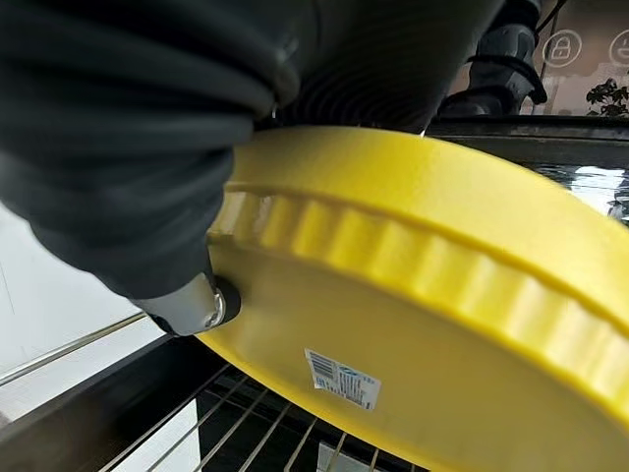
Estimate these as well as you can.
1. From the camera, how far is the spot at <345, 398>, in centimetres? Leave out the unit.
16.7
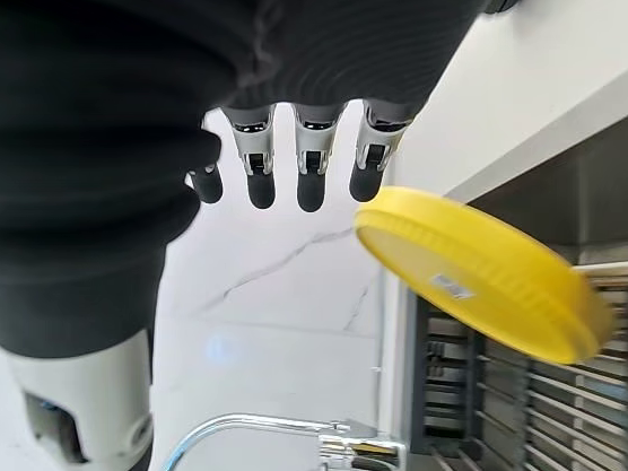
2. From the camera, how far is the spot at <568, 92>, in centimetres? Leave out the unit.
22.7
